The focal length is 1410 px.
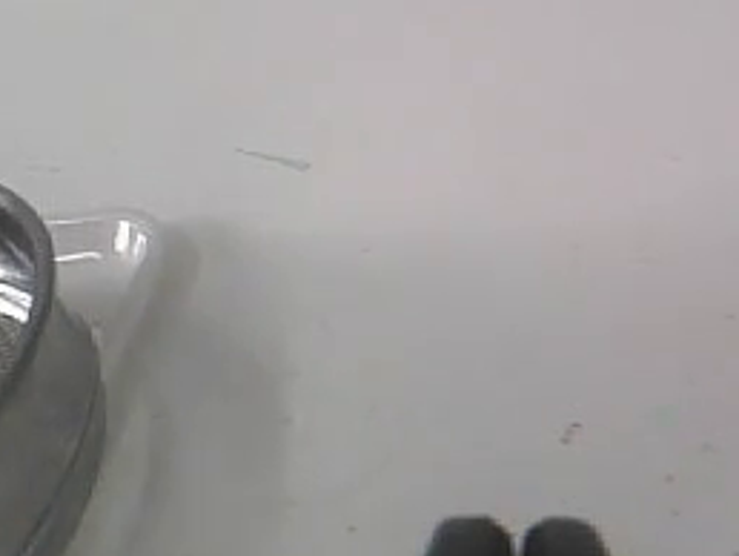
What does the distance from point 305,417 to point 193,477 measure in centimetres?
3.3

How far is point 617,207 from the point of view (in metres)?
0.422

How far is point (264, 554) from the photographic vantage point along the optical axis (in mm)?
352

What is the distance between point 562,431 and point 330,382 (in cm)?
7.2

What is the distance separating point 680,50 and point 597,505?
8.18 inches

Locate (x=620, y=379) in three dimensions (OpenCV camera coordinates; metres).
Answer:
(0.065, 0.027, 0.364)

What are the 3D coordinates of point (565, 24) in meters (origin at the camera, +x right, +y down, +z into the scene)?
(0.073, -0.094, 0.519)

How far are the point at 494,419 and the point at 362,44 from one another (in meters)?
0.226

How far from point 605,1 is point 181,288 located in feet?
0.644

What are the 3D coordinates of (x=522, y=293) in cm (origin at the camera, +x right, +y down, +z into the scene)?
(4.4, 0.5, 40.3)

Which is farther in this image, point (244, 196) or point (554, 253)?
point (244, 196)

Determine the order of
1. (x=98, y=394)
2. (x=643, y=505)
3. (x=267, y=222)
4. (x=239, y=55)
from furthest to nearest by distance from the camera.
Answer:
(x=239, y=55) → (x=267, y=222) → (x=98, y=394) → (x=643, y=505)

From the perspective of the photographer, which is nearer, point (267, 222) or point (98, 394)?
point (98, 394)

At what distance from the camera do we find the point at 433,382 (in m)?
0.383

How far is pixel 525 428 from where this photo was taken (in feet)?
1.180

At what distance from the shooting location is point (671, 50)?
1.591 feet

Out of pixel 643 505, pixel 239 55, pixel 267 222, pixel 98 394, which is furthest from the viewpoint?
pixel 239 55

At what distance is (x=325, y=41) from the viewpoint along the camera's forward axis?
1.835 ft

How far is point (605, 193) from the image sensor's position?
430mm

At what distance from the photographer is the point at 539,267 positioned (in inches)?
16.14

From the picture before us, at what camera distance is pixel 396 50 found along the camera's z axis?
0.537 meters
